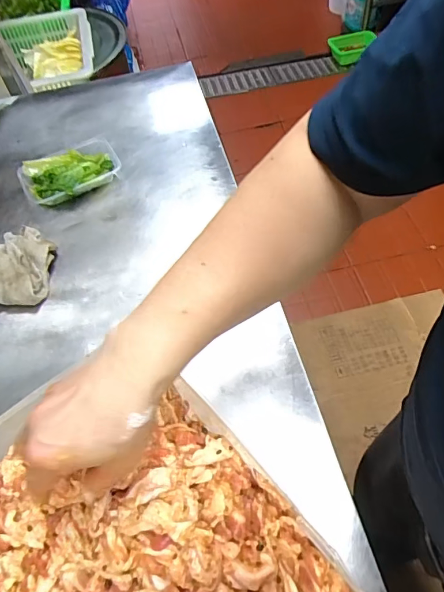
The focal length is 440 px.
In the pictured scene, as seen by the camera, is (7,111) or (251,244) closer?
(251,244)

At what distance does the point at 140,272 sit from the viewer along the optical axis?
25.04 inches

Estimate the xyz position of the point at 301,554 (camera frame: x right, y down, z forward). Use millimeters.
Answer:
(66, 213, 361)

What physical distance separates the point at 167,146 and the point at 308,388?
0.49m

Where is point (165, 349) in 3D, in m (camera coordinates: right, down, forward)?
(-0.040, 0.038, 0.310)

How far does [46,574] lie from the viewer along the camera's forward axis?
1.273ft

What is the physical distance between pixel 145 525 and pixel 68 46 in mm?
1260

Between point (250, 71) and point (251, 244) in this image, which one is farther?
point (250, 71)

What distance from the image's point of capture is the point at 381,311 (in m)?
1.45

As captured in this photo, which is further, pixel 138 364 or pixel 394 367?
pixel 394 367

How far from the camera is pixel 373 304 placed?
148.2 centimetres

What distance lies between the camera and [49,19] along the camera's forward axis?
3.866 feet

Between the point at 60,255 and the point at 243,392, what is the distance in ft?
1.17

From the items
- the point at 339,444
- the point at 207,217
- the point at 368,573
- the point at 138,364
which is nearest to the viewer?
the point at 138,364

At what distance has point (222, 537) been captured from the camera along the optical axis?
1.288 ft

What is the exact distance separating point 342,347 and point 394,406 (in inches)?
9.52

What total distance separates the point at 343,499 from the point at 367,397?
34.77 inches

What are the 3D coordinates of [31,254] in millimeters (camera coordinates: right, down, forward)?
(-280, -61, 645)

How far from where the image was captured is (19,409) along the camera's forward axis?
432 mm

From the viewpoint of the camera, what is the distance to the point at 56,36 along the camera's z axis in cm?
121.8

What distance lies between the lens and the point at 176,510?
374 mm

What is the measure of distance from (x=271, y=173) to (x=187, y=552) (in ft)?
1.05

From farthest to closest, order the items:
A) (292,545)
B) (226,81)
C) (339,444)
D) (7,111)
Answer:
1. (226,81)
2. (339,444)
3. (7,111)
4. (292,545)
